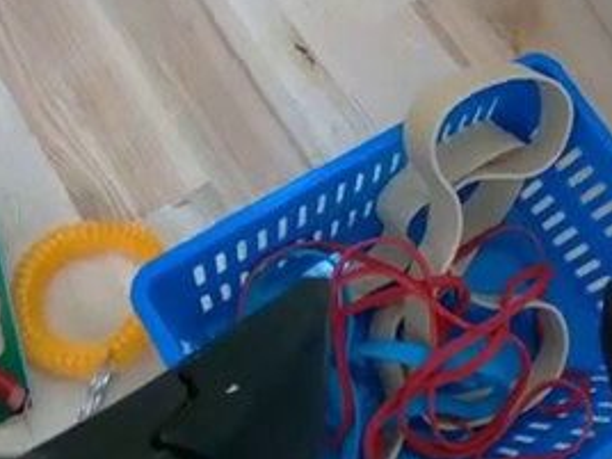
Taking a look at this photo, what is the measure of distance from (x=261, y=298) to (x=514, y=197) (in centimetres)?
9.7

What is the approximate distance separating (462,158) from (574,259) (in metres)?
0.065

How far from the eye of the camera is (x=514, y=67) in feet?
0.720

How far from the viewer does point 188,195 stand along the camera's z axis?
0.269 m

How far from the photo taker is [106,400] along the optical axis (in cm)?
24.6

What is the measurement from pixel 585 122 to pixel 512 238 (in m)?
0.057

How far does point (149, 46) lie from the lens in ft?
0.932

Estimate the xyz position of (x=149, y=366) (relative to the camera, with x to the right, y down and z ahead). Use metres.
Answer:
(-0.049, 0.044, 0.250)

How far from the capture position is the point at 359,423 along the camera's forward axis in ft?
0.766

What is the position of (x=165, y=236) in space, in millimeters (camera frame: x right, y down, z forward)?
(-47, 2, 263)

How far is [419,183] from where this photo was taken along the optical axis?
231 millimetres

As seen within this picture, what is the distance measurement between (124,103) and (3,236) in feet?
0.200

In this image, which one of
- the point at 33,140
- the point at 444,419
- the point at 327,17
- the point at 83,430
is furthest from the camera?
the point at 327,17

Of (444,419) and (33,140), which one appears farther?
(33,140)

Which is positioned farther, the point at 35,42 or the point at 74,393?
the point at 35,42

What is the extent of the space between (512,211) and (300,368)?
202 millimetres

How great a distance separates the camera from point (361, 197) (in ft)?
0.777

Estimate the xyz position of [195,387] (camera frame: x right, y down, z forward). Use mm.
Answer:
(-10, 15, 73)

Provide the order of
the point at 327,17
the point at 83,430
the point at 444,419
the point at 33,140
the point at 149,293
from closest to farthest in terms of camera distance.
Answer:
the point at 83,430, the point at 149,293, the point at 444,419, the point at 33,140, the point at 327,17

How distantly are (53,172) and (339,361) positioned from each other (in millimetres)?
118

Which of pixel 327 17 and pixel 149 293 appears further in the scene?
pixel 327 17

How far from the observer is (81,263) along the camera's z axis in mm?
256

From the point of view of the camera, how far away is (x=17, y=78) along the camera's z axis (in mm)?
274
